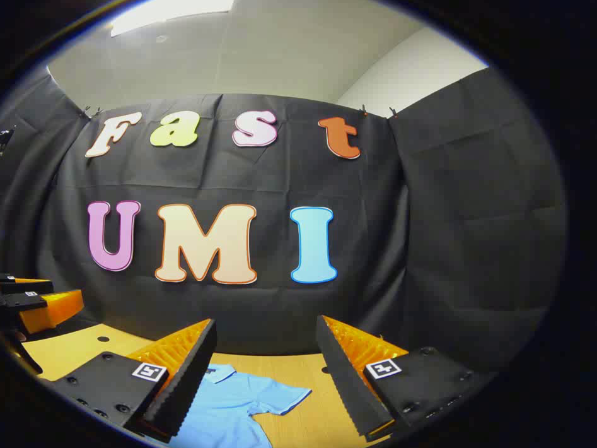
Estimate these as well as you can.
Which has the lower depth value, pixel (209,153) or pixel (395,107)?
Pixel (209,153).
In three-dimensional space, how far apart are pixel (132,142) and pixel (209,153)? Answer in m.
0.371 m.
What's the camera's distance to pixel (299,154)? Answer in m.
0.853 m.
How far is pixel (279,209) from me, looking through this camera? Answer in m.
0.741 m.
How far off is pixel (204,103) from whoever took this picture? Answer in m.
0.782 m.
Given 1.2 m, is pixel (132,142) nearer the camera than that? (Y/N)
Y.
I'm wondering how far pixel (299,154) is from pixel (391,257). Answer in m.
0.651 m.
